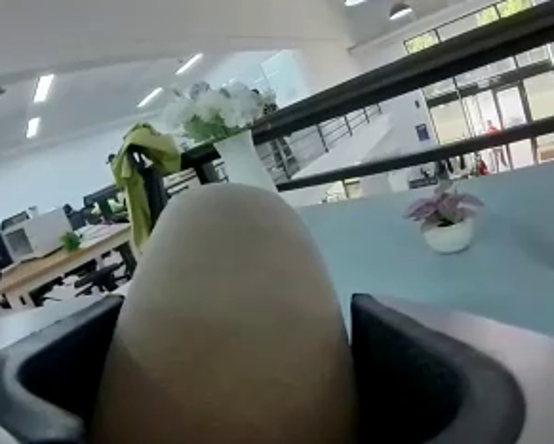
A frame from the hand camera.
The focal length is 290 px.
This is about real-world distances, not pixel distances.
### Point 263,71 from point 337,155, distance?
7.3 feet

### Distance, point 250,370 to point 480,8?
24.1 feet

### point 164,143 or point 191,128 nearer to camera
point 191,128

### Tell me if point 337,155 is nearer to the camera than 7.3 feet. True or false?
false

### quick q: point 398,111 under 50 feet from the cam? True or false?
true

### Say whether point 263,71 sits closer to the lens than point 250,370 does. True or false?
false

